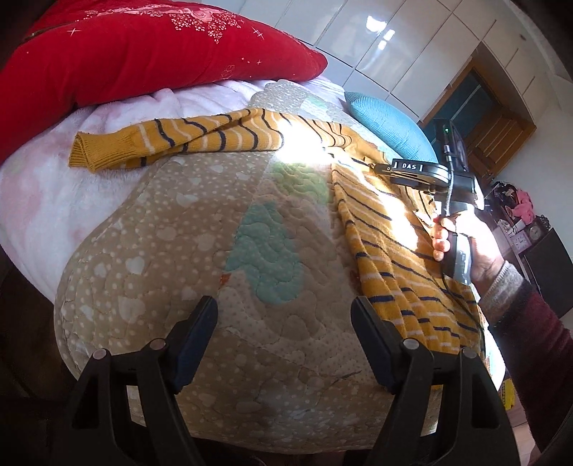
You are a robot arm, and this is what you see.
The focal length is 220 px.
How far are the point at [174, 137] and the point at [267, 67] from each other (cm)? 41.0
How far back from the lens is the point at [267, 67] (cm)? 40.8
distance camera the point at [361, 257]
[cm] 18.3
